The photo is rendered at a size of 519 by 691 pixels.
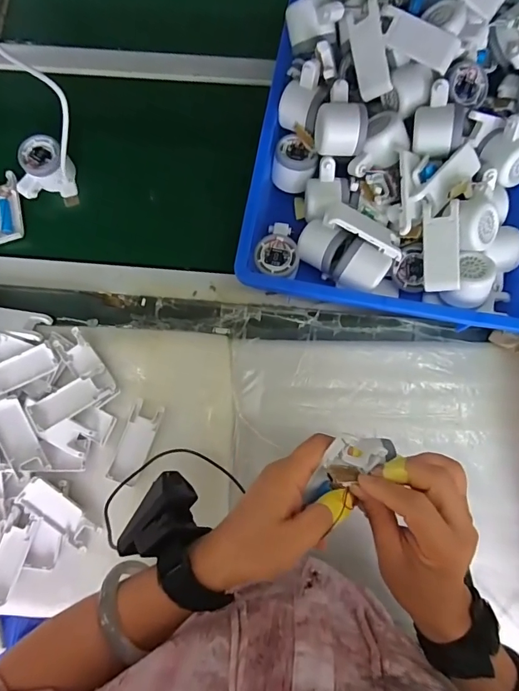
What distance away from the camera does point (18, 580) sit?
509 mm

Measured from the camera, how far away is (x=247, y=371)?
56.1 centimetres

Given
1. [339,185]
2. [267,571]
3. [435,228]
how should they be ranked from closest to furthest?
[267,571] < [435,228] < [339,185]

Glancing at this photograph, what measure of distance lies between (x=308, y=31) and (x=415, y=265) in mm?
325

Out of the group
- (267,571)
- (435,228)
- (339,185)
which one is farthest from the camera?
(339,185)

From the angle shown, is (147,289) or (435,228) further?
(147,289)

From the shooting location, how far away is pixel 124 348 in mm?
554

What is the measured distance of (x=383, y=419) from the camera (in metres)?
0.545

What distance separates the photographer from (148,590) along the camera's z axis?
12.54 inches

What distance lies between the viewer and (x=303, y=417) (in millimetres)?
554

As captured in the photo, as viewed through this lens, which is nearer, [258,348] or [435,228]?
[435,228]

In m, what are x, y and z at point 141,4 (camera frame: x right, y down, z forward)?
(-0.210, -0.604, 0.754)

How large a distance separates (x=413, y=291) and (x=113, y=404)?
1.341ft

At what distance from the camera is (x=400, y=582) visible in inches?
12.02

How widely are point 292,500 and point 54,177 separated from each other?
21.48 inches

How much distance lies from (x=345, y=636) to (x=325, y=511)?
93 mm

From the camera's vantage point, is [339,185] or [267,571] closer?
[267,571]

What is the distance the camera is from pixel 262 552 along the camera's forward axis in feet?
0.941

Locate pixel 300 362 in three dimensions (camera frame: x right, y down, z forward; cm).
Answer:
(5.4, 2.2, 56.3)

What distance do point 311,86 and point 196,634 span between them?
588 mm

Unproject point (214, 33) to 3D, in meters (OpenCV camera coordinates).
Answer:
(-0.082, -0.566, 0.773)

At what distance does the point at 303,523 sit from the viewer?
29.1cm

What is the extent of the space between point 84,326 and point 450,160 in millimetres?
499
